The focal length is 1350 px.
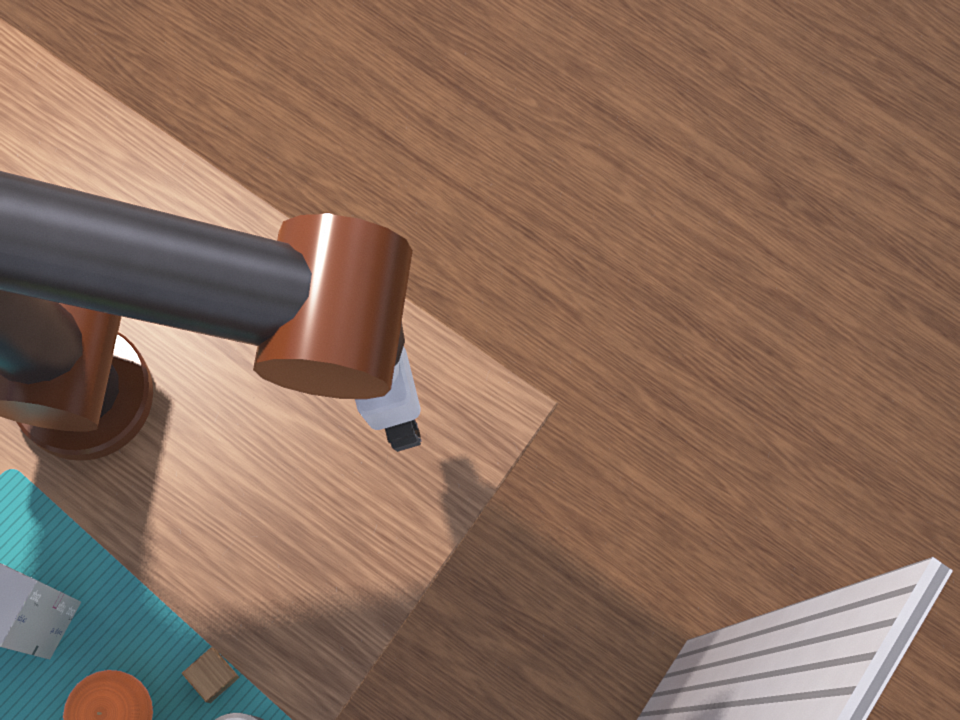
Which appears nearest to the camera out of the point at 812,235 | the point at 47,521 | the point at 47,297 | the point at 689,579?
the point at 47,297

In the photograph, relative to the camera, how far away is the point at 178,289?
94.9 cm

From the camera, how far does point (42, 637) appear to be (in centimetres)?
124.5

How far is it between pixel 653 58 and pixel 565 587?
0.927 meters

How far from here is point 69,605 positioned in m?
1.286

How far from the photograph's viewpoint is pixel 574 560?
2.099m

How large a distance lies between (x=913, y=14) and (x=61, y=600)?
1840 millimetres

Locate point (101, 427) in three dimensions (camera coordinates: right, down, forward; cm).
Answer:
(-37.4, 6.7, 133.7)

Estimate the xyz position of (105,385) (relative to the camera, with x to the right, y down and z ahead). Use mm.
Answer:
(-343, 23, 1239)

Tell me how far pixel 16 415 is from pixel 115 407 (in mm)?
122

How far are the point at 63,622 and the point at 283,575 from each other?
0.212 meters

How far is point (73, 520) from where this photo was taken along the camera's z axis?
1.344 m

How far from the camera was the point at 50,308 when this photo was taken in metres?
1.138

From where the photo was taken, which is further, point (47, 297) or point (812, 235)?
point (812, 235)

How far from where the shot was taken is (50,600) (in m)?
1.216

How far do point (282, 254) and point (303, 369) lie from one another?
8.6 centimetres

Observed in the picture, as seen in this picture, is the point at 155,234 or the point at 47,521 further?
the point at 47,521

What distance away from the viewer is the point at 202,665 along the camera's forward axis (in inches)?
50.39

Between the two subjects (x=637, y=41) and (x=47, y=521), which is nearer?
(x=47, y=521)

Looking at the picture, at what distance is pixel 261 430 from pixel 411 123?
1.019 meters

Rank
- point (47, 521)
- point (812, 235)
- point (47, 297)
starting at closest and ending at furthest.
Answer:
point (47, 297)
point (47, 521)
point (812, 235)

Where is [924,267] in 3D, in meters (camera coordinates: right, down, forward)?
(0.748, -0.156, 2.277)

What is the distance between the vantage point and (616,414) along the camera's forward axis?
7.112 feet
